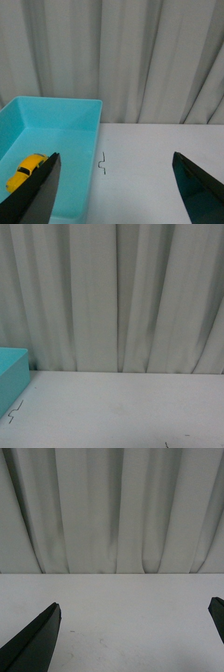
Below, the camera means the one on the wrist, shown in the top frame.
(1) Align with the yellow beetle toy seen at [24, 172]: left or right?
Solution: left
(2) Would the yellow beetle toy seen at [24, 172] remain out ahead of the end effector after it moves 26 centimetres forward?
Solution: no
